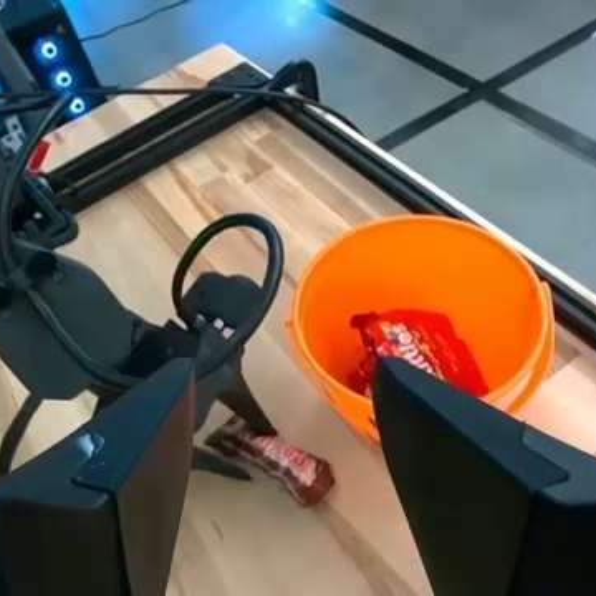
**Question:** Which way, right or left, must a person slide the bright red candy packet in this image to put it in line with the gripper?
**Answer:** left

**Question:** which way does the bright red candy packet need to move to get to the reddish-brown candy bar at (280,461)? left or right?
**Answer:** left

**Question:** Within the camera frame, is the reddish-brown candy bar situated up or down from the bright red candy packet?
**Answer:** down

